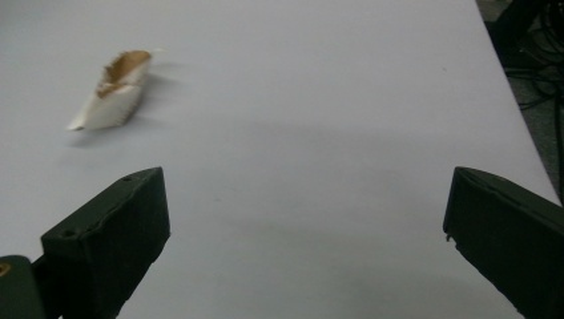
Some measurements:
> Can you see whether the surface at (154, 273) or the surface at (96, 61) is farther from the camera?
I think the surface at (96, 61).
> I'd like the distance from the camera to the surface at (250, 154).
The surface at (250, 154) sits about 16.3 centimeters away.
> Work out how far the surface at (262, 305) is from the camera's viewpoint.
Depth: 12.3 centimeters.
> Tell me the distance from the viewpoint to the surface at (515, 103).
Close to 18.2 centimeters.
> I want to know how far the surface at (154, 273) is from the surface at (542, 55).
They're about 169.2 centimeters apart.
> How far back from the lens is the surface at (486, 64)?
Approximately 20.1 centimeters.
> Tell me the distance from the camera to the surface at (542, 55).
Close to 123.7 centimeters.
